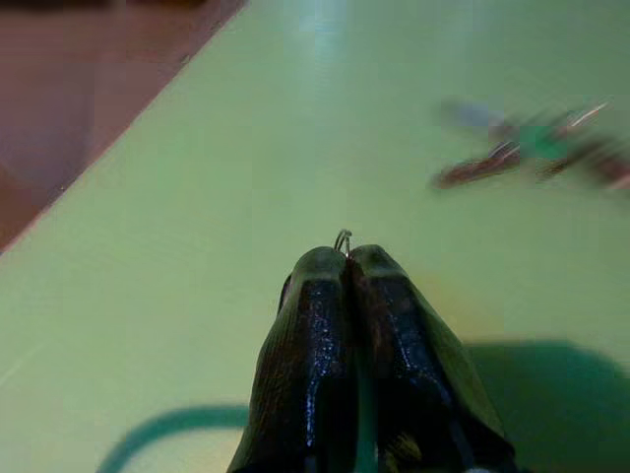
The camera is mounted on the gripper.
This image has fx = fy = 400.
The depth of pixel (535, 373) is 10.2 centimetres.
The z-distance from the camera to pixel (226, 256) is 13.1 centimetres.
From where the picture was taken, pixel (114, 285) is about 12.8 centimetres away.
